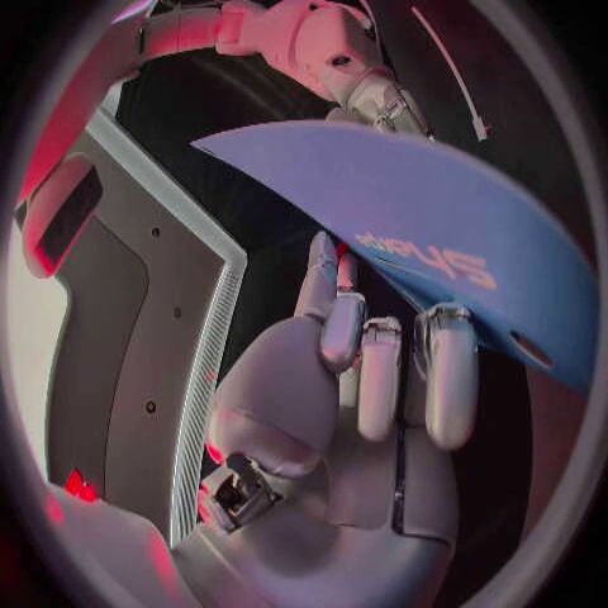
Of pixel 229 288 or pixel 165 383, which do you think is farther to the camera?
pixel 229 288

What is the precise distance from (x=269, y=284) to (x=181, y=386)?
104.7 cm

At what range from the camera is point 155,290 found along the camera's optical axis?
106.3 cm

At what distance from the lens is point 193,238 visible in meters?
1.372

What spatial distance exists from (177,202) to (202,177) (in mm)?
295

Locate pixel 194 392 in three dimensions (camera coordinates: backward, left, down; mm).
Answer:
(-1263, 984, 624)

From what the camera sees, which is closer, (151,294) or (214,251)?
(151,294)

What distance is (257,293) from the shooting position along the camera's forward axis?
4.832 feet

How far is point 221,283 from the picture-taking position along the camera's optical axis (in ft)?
5.188

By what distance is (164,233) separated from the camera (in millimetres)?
1136

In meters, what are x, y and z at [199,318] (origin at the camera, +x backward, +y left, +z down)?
(-1.379, 0.956, 0.105)

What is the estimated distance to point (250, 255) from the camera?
1.871 m

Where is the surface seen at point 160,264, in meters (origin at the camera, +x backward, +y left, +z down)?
(-1.106, 1.197, -0.263)

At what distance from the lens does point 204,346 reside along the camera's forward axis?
1391mm

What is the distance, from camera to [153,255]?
106.3 centimetres

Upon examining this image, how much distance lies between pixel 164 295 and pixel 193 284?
282 mm

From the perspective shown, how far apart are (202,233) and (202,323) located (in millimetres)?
697

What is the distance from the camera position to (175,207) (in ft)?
4.028

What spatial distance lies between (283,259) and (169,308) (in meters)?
1.019

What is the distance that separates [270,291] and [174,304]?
836mm

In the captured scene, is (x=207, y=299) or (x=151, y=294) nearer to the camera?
(x=151, y=294)
